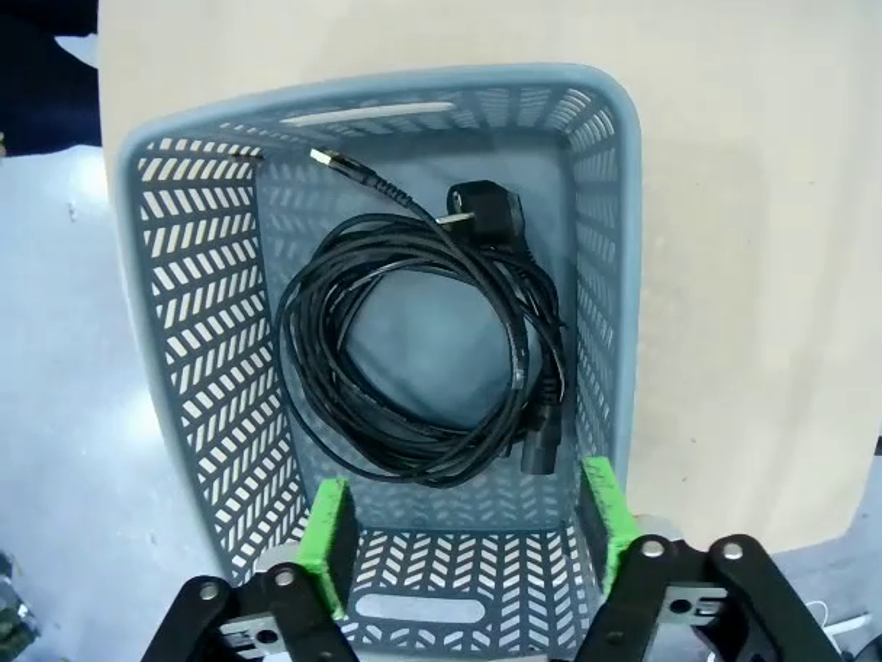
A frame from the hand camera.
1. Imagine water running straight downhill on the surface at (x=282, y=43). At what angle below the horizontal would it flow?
Around 0 degrees
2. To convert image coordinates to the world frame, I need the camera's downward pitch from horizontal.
Around 71 degrees
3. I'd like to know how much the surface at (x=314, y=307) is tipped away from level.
Around 19 degrees
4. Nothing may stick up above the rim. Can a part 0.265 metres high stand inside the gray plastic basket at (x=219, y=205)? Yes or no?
No
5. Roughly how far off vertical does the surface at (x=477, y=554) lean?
Around 1 degree
